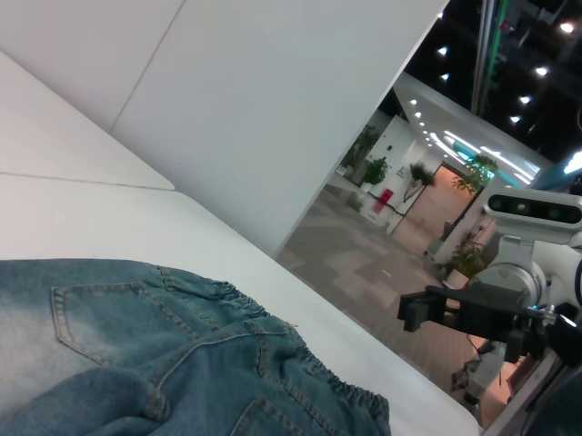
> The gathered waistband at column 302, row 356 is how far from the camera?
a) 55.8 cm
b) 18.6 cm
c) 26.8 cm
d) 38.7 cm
a
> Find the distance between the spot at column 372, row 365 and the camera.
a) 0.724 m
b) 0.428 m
a
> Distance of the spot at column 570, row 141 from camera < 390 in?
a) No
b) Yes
b
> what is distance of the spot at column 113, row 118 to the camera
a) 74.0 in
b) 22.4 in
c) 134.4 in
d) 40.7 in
d
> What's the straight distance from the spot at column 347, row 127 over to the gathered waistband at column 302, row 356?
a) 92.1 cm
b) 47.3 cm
b
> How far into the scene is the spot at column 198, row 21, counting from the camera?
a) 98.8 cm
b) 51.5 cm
a
